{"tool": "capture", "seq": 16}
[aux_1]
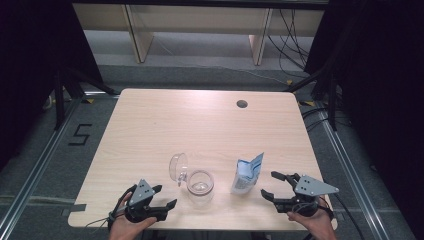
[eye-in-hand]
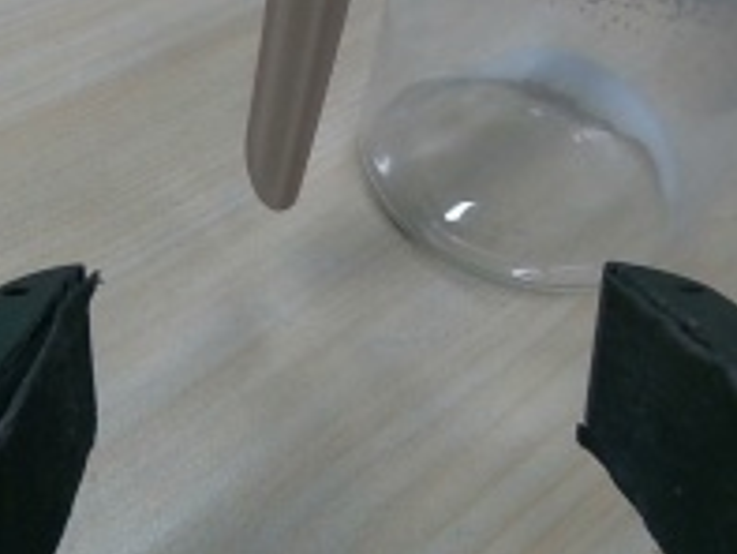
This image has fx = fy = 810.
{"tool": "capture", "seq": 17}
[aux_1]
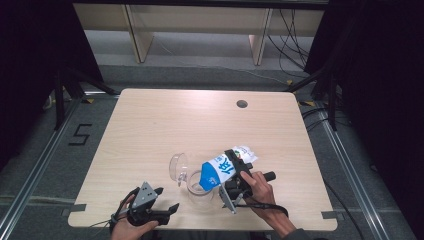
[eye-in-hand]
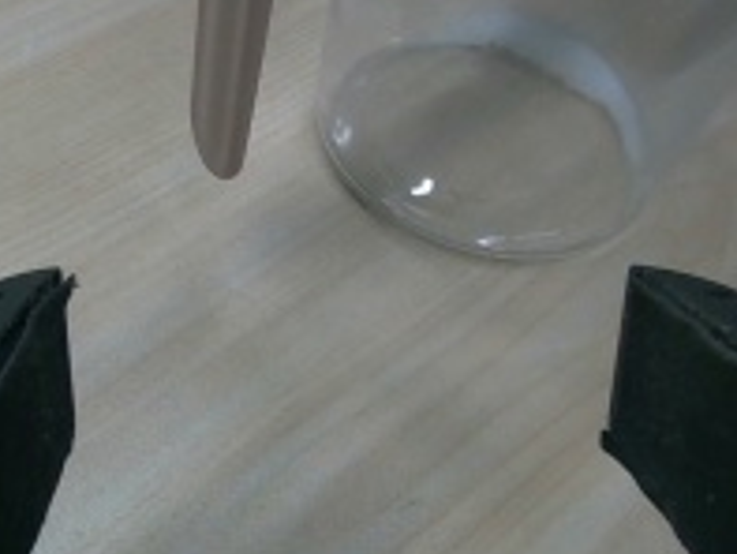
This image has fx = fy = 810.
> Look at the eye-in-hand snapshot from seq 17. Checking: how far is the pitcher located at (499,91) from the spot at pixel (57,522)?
Approximately 10.1cm.
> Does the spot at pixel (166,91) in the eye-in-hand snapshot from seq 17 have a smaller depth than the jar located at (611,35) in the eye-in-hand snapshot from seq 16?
No.
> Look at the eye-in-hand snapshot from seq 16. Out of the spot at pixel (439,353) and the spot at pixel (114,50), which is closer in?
The spot at pixel (439,353).
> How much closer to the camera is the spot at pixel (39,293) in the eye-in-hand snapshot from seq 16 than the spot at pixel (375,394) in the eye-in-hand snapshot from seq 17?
6.3cm.
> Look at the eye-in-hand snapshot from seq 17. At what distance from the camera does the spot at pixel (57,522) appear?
Approximately 12.5cm.
